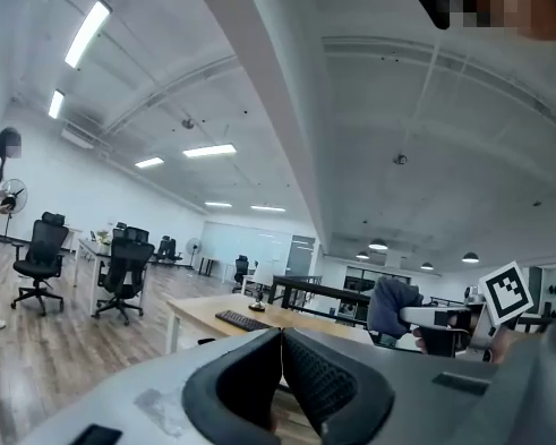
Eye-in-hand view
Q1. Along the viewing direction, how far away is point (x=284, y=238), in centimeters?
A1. Roughly 603.2 cm.

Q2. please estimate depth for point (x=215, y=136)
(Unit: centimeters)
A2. Close to 355.2 cm.

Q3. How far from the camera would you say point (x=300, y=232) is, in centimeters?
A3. The camera is 600.4 cm from point (x=300, y=232).

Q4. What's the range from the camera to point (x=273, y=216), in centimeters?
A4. 632.8 cm, roughly.

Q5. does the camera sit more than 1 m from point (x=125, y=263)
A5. Yes.

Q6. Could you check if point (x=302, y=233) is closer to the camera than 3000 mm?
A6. No.

